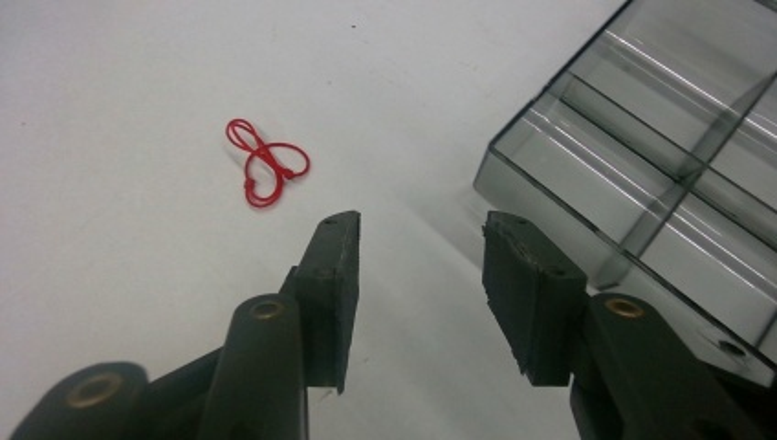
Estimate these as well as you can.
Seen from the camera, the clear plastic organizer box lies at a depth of 17.4 centimetres.
